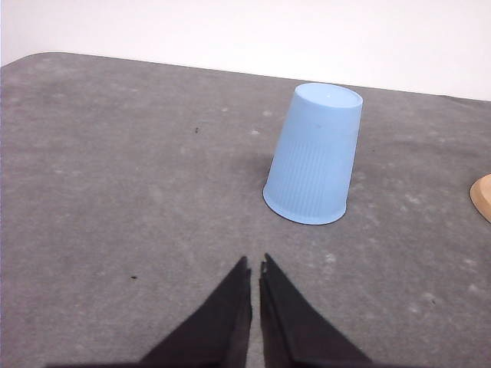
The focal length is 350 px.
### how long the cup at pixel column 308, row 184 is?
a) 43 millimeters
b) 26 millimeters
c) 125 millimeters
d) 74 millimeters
c

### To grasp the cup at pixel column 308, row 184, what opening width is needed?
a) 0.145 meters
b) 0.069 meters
b

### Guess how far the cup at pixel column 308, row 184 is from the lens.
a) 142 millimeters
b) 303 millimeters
b

